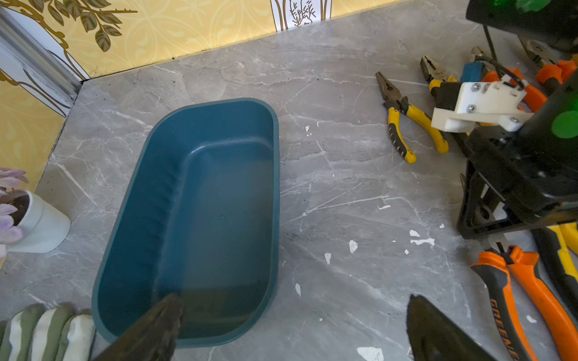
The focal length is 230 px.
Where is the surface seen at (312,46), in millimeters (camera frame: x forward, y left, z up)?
(430, -45, 235)

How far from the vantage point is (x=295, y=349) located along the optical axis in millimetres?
215

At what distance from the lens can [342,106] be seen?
349mm

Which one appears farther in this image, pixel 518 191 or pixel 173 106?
pixel 173 106

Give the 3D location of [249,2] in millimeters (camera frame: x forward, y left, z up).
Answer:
(451, 78, 329)

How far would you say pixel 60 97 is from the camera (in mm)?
496

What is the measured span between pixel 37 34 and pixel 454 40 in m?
0.759

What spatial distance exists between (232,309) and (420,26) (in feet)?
1.685

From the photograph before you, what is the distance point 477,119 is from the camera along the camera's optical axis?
18.7 cm

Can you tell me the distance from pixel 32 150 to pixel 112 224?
288mm

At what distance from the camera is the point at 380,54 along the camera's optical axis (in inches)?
15.40

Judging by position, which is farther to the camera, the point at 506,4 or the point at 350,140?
the point at 350,140

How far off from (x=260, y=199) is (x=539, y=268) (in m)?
0.287

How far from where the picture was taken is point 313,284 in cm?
23.9

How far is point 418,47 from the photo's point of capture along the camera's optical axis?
0.385 meters

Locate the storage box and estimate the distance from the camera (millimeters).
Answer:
(190, 209), 300 millimeters

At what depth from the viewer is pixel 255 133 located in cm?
33.2

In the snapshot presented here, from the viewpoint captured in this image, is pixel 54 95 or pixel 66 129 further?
pixel 54 95

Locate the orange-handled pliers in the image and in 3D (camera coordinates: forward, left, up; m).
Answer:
(544, 306), at (0.196, -0.217, -0.100)
